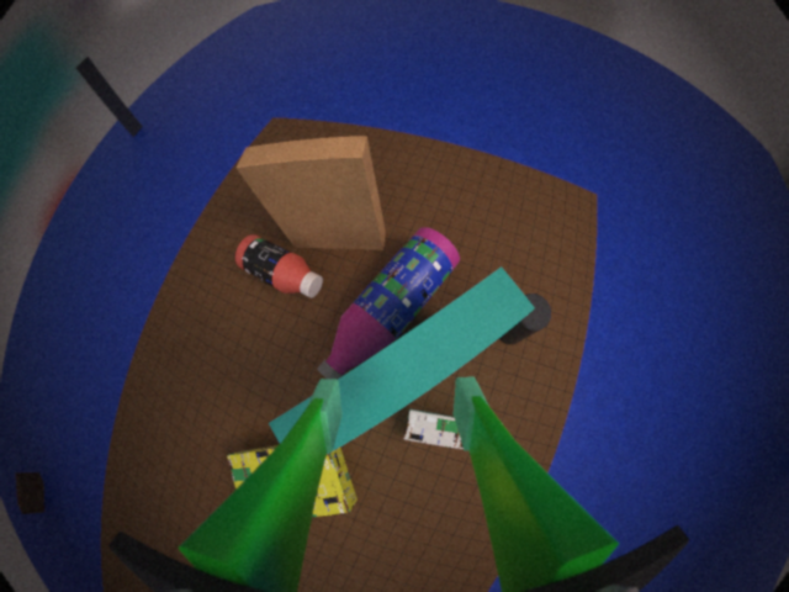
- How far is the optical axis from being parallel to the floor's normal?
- 19°
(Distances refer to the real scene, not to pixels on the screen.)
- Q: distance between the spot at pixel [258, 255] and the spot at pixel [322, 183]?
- 14.9 cm
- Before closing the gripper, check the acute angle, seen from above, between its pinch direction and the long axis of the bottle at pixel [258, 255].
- 28°
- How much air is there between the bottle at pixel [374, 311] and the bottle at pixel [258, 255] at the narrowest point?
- 5.5 cm
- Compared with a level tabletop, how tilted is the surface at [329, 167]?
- 90°
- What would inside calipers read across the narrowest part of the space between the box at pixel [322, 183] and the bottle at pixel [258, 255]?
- 1.6 cm
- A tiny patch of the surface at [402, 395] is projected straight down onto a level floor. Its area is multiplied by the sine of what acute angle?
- 90°
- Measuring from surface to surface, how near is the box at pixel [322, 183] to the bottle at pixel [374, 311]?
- 3.2 cm
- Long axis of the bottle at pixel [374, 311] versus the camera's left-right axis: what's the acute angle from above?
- 50°
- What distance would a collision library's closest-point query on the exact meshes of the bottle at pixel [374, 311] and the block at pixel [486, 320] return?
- 2.2 cm
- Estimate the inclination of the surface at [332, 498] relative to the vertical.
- 90°
